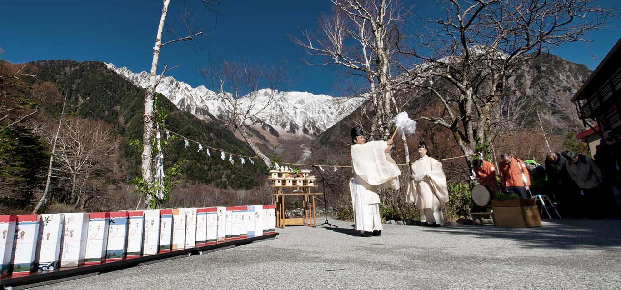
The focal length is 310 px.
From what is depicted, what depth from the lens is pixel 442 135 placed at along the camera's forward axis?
26062mm

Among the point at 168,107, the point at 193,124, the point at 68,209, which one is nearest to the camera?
the point at 68,209

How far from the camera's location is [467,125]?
9008 mm

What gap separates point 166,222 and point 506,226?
6315mm

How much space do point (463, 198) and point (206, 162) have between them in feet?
106

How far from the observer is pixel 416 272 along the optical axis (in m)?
2.72

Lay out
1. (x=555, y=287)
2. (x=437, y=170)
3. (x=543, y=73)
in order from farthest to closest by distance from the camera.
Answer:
1. (x=543, y=73)
2. (x=437, y=170)
3. (x=555, y=287)

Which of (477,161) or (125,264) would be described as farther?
(477,161)

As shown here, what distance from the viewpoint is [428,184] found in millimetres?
7477

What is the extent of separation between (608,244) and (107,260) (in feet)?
18.9

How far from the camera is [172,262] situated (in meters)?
3.75

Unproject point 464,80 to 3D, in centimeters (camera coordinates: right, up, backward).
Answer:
(461, 194, -923)

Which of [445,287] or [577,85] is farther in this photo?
[577,85]

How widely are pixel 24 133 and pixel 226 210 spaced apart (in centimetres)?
2383

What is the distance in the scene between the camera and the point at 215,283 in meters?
2.64

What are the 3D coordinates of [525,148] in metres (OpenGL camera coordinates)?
(17.44, -0.31, -24.94)

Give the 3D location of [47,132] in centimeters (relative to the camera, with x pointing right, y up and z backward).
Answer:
(-2162, 103, -2525)

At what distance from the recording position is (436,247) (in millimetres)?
4082

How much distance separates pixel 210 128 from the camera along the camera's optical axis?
5109 centimetres

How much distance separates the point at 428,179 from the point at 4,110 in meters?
20.6

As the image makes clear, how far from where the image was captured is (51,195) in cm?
2248

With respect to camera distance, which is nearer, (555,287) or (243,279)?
(555,287)

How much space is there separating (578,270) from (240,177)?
1404 inches
